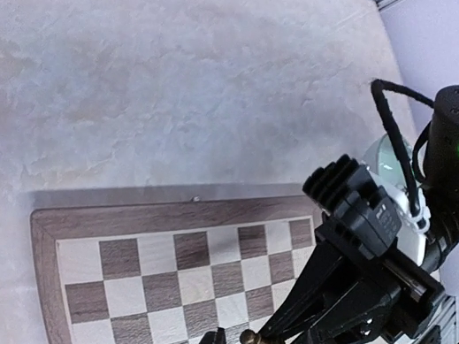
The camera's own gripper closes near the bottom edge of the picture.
How far does the hand need to go straight ahead to be even with the square brown-and-cream wooden chessboard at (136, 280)? Answer: 10.6 centimetres
Left or right: which way must the jaws travel to line up with the square brown-and-cream wooden chessboard? Answer: left
